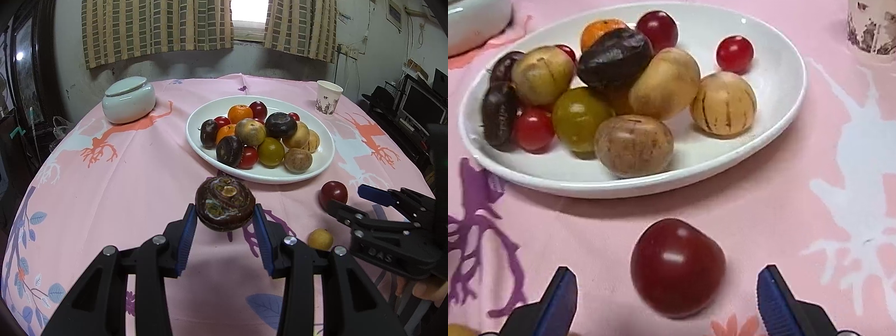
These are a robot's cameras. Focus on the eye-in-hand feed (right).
**Question:** Not the length, the width: how wide is the red plum located at (677, 266)?
**Answer:** ~0.039 m

**Question:** Estimate the distance that separates the plate located at (779, 125) and the paper cup located at (879, 14).
**Answer:** ~0.188 m

**Question:** What distance is the red plum located at (677, 266) from the camera at?
**Answer:** ~0.131 m

